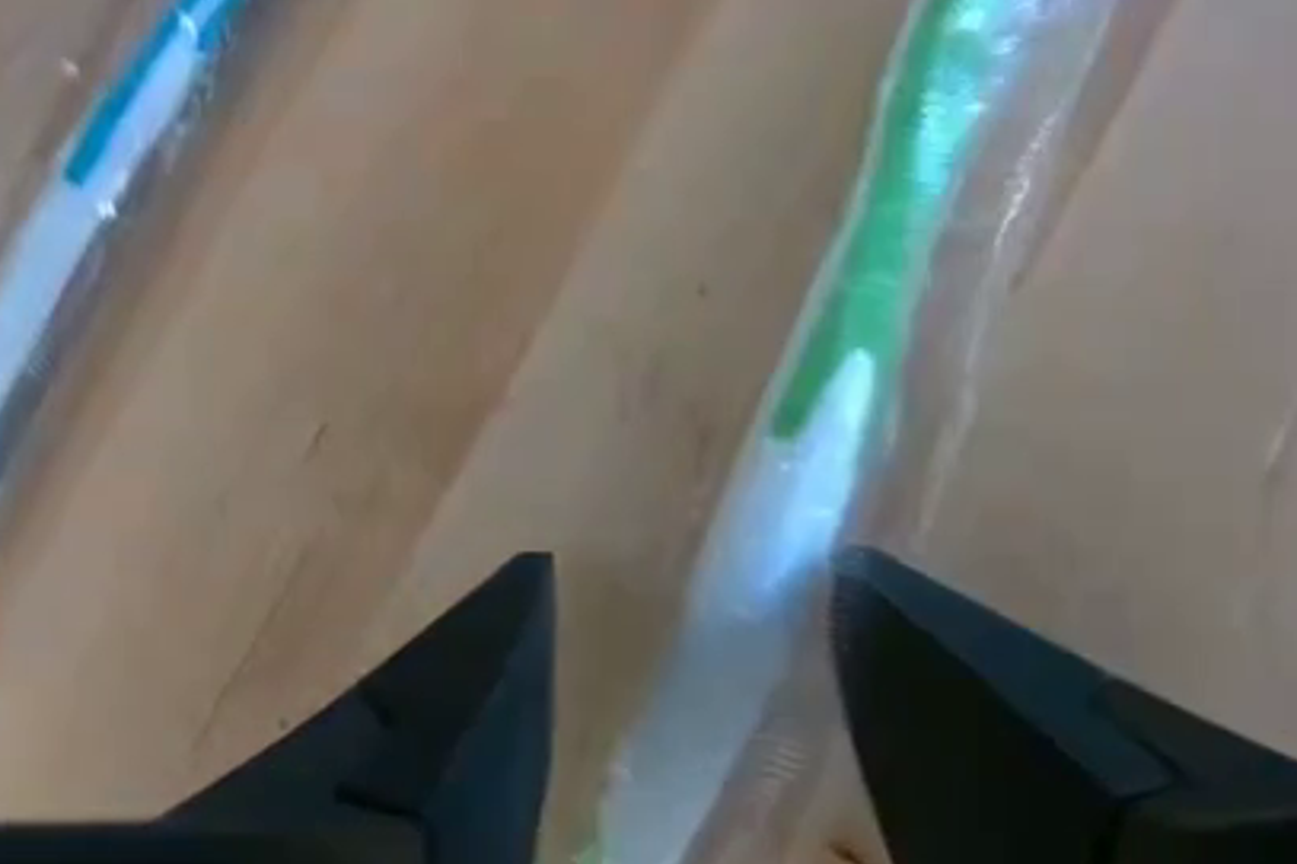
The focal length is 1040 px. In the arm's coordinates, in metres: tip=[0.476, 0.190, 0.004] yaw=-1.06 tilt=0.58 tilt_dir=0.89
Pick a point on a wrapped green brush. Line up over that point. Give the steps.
Wrapped green brush: pixel (830, 390)
Where the gripper would land: (719, 603)
Error right in the image ≈ 0.013 m
Error up in the image ≈ 0.023 m
Image right, in the arm's axes = (cos(yaw), sin(yaw)) = (cos(-1.06), sin(-1.06)) = (0.489, -0.872)
Image up, in the arm's axes = (-sin(yaw), cos(yaw)) = (0.872, 0.489)
Move = error right × image right + error up × image up = 0.013 × (0.489, -0.872) + 0.023 × (0.872, 0.489) = (0.026, 0.000) m
Goal = tip + move = (0.476, 0.190) + (0.026, 0.000) = (0.502, 0.190) m
Distance to move = √(0.026² + 0.000²) = 0.026 m
Already lined up (within 0.02 m)? 0.026 ≥ 0.02, so no
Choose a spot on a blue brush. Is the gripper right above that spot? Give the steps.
Blue brush: pixel (84, 218)
Where the gripper would land: (719, 603)
Error right in the image ≈ -0.081 m
Error up in the image ≈ 0.049 m
Image right, in the arm's axes = (cos(yaw), sin(yaw)) = (cos(-1.06), sin(-1.06)) = (0.489, -0.872)
Image up, in the arm's axes = (-sin(yaw), cos(yaw)) = (0.872, 0.489)
Move = error right × image right + error up × image up = -0.081 × (0.489, -0.872) + 0.049 × (0.872, 0.489) = (0.003, 0.095) m
Goal = tip + move = (0.476, 0.190) + (0.003, 0.095) = (0.479, 0.285) m
Distance to move = √(0.003² + 0.095²) = 0.095 m
Lined up (within 0.02 m)? 0.095 ≥ 0.02, so no
